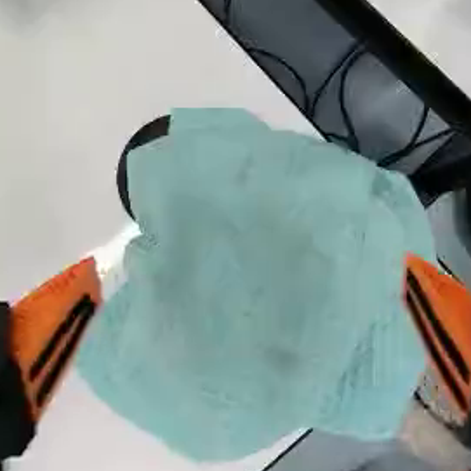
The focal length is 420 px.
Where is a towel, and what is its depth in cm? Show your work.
Location: (254, 268)
Endpoints: (225, 461), (306, 135)
Size in the image = sqrt((306 - 225)**2 + (461 - 135)**2) = 336 px
True size ~ 20.8 cm
Depth = focal length * true size / size in the image = 420 * 20.8 / 336 = 26.0 cm
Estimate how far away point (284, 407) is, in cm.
24.6
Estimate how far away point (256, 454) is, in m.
0.270
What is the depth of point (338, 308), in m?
0.239
